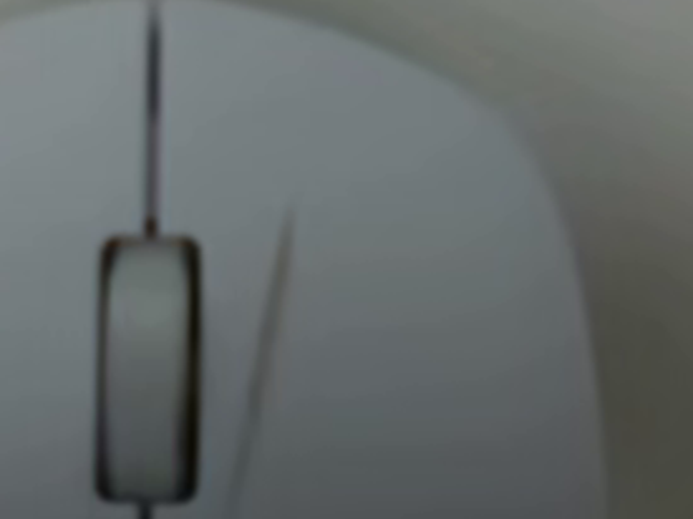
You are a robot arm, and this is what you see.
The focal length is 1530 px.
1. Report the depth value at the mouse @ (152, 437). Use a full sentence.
The mouse @ (152, 437) sits 9.9 centimetres from the camera.
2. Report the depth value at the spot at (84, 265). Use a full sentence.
The spot at (84, 265) sits 10.0 centimetres from the camera.
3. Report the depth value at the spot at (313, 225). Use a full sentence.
The spot at (313, 225) sits 10.3 centimetres from the camera.
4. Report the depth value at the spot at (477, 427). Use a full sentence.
The spot at (477, 427) sits 10.2 centimetres from the camera.
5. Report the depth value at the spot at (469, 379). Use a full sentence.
The spot at (469, 379) sits 10.2 centimetres from the camera.
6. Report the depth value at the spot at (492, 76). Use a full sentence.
The spot at (492, 76) sits 11.8 centimetres from the camera.
